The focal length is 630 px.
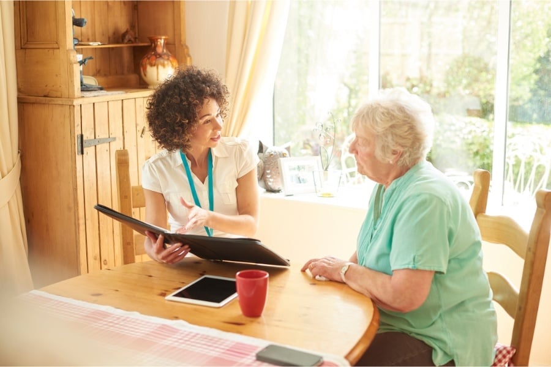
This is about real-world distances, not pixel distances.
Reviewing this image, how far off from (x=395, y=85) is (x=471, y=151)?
51cm

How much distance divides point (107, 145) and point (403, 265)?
1912 mm

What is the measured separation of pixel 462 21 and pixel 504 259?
1.15m

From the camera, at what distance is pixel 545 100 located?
290cm

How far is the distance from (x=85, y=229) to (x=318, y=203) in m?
1.12

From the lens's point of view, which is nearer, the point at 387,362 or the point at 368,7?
the point at 387,362

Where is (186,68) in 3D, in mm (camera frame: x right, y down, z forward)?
(-323, -419, 2299)

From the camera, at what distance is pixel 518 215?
289 centimetres

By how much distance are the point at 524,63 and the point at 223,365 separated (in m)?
2.31

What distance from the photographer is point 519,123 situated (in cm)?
297

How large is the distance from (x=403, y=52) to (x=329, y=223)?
944 mm

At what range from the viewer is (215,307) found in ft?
4.89

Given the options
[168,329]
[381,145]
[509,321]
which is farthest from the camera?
[509,321]

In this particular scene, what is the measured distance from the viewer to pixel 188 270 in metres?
1.81

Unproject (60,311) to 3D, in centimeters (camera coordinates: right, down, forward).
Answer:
(-50, 30, 148)

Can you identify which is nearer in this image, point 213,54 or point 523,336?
point 523,336

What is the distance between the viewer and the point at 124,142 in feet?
10.2

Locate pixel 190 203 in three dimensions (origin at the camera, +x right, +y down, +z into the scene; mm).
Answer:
(-291, 68, 2160)

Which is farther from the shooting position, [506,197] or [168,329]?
[506,197]

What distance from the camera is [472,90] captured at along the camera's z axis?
307cm

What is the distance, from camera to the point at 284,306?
58.9 inches

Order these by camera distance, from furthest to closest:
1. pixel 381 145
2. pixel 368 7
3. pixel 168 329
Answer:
1. pixel 368 7
2. pixel 381 145
3. pixel 168 329

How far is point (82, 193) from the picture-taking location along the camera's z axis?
9.43 ft
